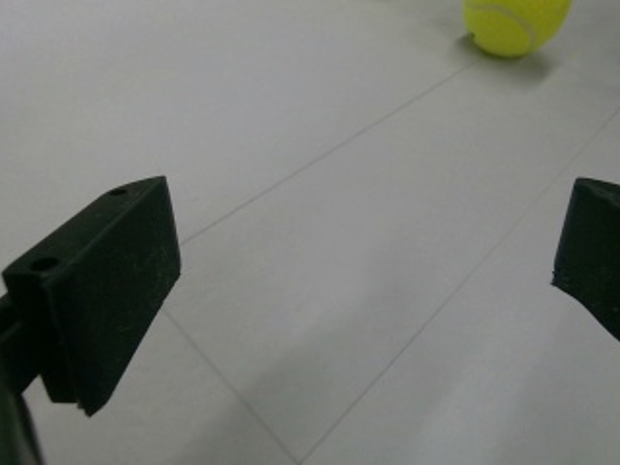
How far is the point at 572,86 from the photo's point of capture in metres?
0.27

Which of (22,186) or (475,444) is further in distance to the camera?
(22,186)

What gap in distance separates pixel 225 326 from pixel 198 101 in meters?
0.13

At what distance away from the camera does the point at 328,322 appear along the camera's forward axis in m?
0.15

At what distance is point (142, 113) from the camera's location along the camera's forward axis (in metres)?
0.22

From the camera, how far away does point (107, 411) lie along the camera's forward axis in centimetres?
12.9

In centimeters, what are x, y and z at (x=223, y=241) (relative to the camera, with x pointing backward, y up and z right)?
(-17.1, -0.3, -3.4)

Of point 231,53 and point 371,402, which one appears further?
point 231,53

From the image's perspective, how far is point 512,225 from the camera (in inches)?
7.38

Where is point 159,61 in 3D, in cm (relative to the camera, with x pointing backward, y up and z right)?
(-25.0, 10.0, -8.7)

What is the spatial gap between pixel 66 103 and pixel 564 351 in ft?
0.83

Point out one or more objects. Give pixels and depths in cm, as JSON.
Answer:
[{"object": "ball", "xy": [516, 22], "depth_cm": 25.0}]

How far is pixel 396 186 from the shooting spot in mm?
198

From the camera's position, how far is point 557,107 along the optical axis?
25.3 cm

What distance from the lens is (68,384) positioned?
66 mm

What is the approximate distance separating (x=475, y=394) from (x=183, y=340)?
0.328 feet

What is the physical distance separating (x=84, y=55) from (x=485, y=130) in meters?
0.23

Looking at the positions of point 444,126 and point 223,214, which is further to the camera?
point 444,126
